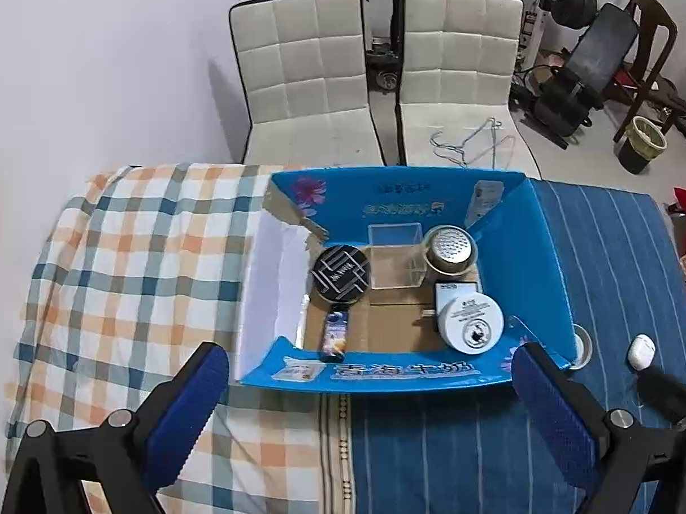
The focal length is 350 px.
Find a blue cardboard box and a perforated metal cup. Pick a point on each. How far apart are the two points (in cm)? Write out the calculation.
Blue cardboard box: pixel (310, 212), depth ≈ 48.5 cm
Perforated metal cup: pixel (448, 247), depth ≈ 43.3 cm
Difference in the image plane ≈ 19.0 cm
Depth difference = 48.5 − 43.3 = 5.2 cm
Total distance = √(difference in the image plane² + depth difference²) = √(19.0² + 5.2²) = 19.7 cm
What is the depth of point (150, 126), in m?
0.78
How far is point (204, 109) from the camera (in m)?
1.07
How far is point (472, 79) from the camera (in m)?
1.09
